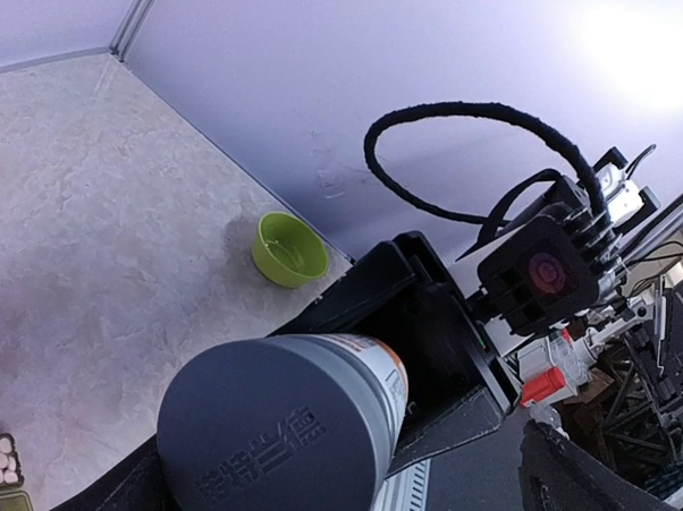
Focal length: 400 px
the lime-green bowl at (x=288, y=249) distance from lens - 57.7 centimetres.
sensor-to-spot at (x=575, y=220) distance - 10.8 centimetres.
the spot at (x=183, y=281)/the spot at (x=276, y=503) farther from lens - The spot at (x=183, y=281).
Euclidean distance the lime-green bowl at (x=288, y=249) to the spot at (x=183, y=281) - 18.1 centimetres.
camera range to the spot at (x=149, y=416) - 31.0 centimetres.
